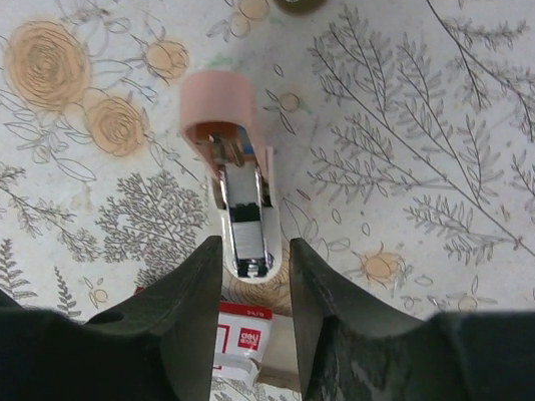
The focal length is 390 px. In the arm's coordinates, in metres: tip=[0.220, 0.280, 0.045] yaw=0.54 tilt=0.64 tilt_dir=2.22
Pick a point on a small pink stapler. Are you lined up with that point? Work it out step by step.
Small pink stapler: pixel (218, 122)
Going straight down, the gripper lands at: (260, 228)
Gap right in the picture ~ -0.008 m
Gap up in the picture ~ 0.048 m
Picture right, in the arm's axes = (cos(yaw), sin(yaw)) = (cos(0.54), sin(0.54)) = (0.858, 0.514)
Picture up, in the arm's axes = (-sin(yaw), cos(yaw)) = (-0.514, 0.858)
Move = gap right * picture right + gap up * picture up = -0.008 * (0.858, 0.514) + 0.048 * (-0.514, 0.858) = (-0.032, 0.037) m
Goal = tip + move = (0.220, 0.280) + (-0.032, 0.037) = (0.188, 0.317) m
Length of the move = sqrt((-0.032)**2 + 0.037**2) = 0.049 m
Lined up (within 0.02 m)? 0.049 >= 0.02, so no
